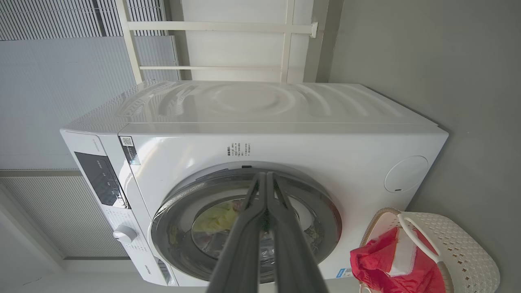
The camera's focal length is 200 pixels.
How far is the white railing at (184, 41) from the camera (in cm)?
91.6
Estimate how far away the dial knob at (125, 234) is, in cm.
46.7
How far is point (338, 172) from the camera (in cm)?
41.2
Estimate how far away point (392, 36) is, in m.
0.580
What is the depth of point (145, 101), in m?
0.464
